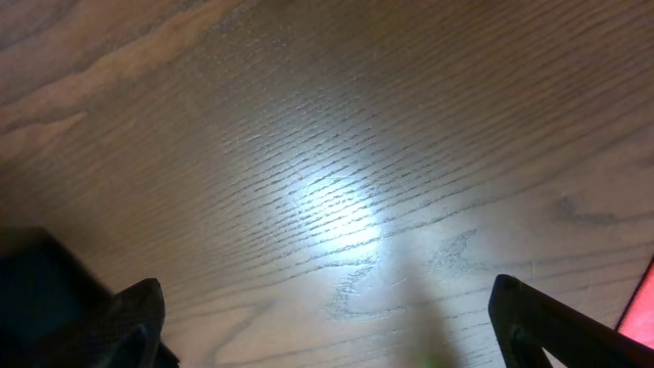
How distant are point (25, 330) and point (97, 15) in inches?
9.25

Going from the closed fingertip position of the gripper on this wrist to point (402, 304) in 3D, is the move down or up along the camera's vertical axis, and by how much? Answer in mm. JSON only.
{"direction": "down", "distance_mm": 58}

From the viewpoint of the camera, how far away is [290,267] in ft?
0.800

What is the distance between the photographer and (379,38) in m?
0.173

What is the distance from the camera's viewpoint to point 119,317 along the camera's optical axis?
78 millimetres

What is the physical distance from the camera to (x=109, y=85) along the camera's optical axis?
0.638 ft

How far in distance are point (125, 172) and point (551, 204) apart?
0.907 feet

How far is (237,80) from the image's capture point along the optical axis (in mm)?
188

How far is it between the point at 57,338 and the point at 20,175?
0.228 m

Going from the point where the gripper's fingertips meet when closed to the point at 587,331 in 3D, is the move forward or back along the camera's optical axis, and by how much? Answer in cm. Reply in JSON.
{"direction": "back", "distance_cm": 3.0}

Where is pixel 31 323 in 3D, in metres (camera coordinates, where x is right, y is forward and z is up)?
(-0.220, 0.248, -0.106)

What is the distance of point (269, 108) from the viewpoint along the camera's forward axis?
0.634 feet

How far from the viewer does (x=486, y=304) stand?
0.809ft

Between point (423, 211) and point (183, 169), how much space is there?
15.8 centimetres

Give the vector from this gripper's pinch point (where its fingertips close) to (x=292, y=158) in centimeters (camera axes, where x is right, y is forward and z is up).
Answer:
(-1.9, 11.2, 5.0)

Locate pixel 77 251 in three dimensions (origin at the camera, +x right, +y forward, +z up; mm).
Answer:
(-191, 253, -54)

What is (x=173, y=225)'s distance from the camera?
0.772 feet

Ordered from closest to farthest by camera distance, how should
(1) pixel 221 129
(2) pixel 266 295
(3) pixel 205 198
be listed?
1. (1) pixel 221 129
2. (3) pixel 205 198
3. (2) pixel 266 295

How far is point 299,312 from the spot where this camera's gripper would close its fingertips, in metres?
0.183

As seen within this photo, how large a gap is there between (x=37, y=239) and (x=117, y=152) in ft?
0.368

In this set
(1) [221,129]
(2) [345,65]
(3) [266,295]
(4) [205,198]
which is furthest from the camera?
(3) [266,295]

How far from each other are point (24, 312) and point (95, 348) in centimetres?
25.7

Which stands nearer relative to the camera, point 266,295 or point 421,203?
point 421,203

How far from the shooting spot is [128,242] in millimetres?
246

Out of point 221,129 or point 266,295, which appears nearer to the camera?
point 221,129

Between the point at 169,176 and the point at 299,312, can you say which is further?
the point at 299,312

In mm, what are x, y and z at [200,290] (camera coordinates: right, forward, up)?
(-97, 261, -85)
